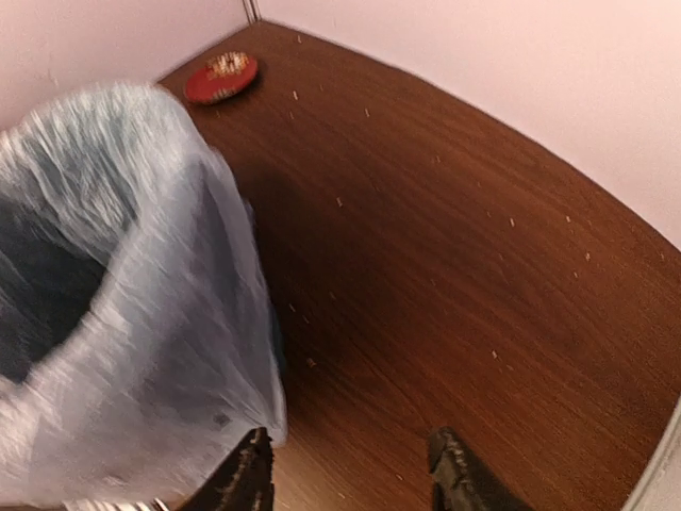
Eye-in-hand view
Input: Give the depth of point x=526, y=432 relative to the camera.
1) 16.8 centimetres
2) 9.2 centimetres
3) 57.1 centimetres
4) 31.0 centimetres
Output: 4
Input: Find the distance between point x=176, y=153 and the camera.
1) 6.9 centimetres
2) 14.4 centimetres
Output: 2
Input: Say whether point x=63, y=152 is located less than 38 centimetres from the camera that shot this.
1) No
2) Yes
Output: 2
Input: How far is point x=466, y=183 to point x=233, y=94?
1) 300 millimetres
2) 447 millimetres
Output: 2
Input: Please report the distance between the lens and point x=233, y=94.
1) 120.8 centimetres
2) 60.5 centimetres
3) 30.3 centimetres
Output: 2
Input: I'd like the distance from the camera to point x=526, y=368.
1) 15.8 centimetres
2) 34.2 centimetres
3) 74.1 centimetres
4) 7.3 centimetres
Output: 2
